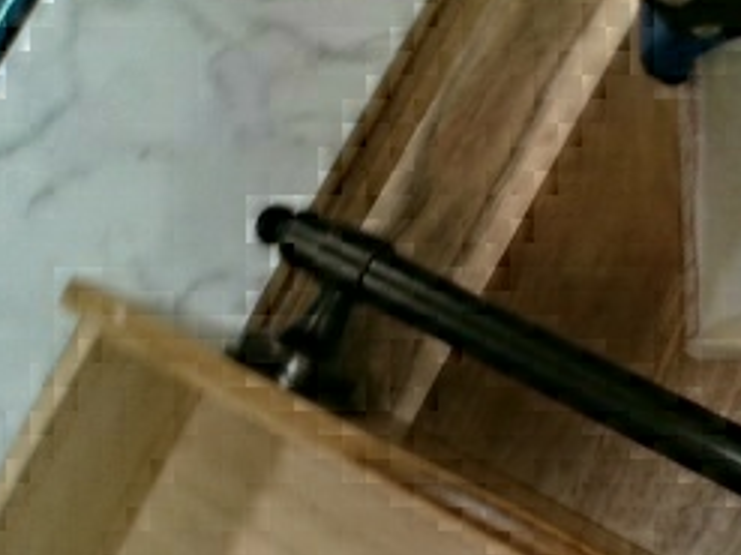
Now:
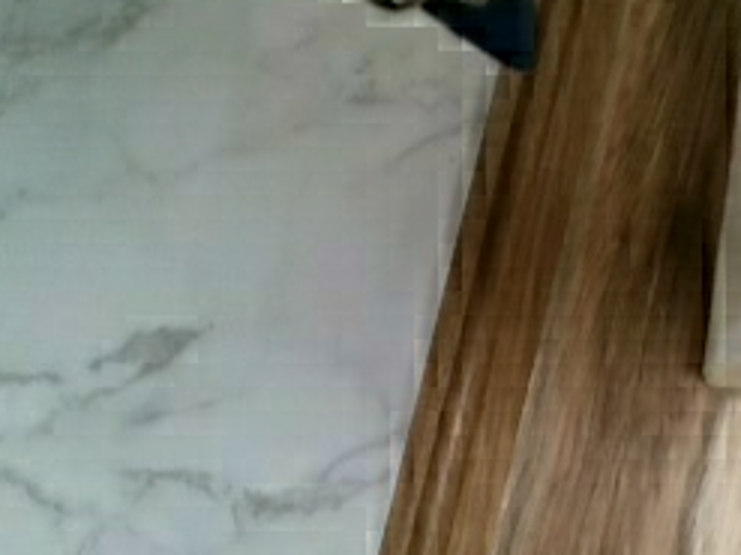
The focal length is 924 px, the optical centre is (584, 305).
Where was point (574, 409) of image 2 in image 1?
[502, 25]
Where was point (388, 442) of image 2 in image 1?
[400, 35]
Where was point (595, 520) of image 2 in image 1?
[498, 80]
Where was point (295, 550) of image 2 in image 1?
[334, 81]
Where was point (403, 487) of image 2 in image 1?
[404, 45]
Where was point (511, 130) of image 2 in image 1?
out of view
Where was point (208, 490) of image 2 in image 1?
[294, 41]
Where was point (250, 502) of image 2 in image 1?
[316, 52]
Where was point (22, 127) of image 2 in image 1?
out of view
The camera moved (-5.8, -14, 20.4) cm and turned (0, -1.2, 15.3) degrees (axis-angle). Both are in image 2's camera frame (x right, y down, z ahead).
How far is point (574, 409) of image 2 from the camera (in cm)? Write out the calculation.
Match in image 1: (502, 25)
Lens distortion: small
Corrected for the turn = (502, 25) rotated by (0, 1.2, -15.3) degrees = (450, 55)
Disparity in y = 55 − 409 = -354 px
Pixels from centre = 55 − 305 = -250 px
Depth = (focal length × move down − pixels from centre × move ahead) / disparity = (924 × (-14) − (-250) × 20.4) / (-354) = (-12936 − (-5100)) / (-354) = -7836 / (-354) = 22.1 cm
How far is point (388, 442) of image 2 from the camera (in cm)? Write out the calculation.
Match in image 1: (400, 35)
Lens distortion: small
Corrected for the turn = (400, 35) rotated by (0, 1.2, -15.3) degrees = (356, 92)
Disparity in y = 92 − 442 = -350 px
Pixels from centre = 92 − 305 = -213 px
Depth = (focal length × move down − pixels from centre × move ahead) / disparity = (924 × (-14) − (-213) × 20.4) / (-350) = (-12936 − (-4345.2)) / (-350) = -8590.8 / (-350) = 24.5 cm
